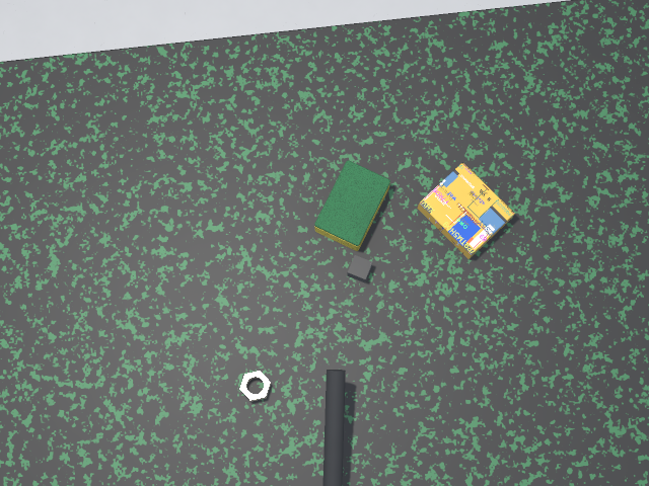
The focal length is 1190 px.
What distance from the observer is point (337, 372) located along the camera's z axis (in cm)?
135.6

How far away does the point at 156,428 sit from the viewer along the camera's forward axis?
55.82 inches

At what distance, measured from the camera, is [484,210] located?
1445 mm

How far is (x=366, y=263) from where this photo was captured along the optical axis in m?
1.44

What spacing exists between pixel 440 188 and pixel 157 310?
375 millimetres

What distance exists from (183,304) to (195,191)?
14.2cm

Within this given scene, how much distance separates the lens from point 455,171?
1455mm

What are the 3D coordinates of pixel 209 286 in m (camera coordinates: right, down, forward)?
(-0.141, 0.053, 1.455)

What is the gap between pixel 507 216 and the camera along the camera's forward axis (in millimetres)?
1443

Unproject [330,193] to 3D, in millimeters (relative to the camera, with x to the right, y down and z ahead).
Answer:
(7, -60, 1443)

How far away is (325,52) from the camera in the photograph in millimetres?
1519

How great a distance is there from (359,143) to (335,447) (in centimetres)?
38.5

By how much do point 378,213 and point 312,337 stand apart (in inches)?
6.90

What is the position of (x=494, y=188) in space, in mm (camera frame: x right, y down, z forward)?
(211, -67, 1480)

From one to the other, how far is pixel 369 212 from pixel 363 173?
0.160 feet

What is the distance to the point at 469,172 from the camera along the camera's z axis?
1455 mm

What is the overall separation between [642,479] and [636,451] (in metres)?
0.03

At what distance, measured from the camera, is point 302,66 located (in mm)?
1515
